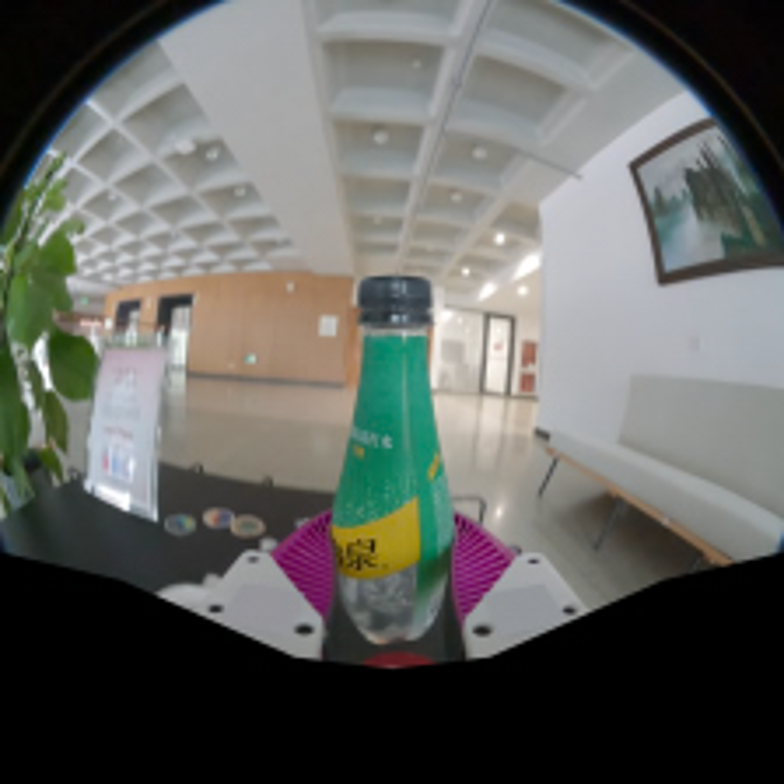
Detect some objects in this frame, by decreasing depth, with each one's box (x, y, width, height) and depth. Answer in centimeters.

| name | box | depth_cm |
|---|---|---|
| small round coaster | [231, 514, 35, 25] | 45.5 |
| small round coaster | [203, 508, 31, 20] | 44.9 |
| small round coaster | [164, 514, 32, 22] | 39.6 |

